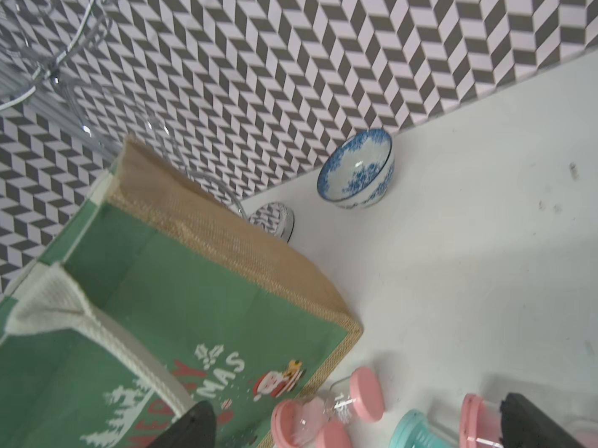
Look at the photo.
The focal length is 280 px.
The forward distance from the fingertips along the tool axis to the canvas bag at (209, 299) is 11.3cm.
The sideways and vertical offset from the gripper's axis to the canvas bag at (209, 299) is 10.1cm left and 3.7cm down.
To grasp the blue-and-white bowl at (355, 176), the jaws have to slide right.
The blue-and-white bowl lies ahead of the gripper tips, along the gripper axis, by 39.7cm.
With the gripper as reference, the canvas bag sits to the left.
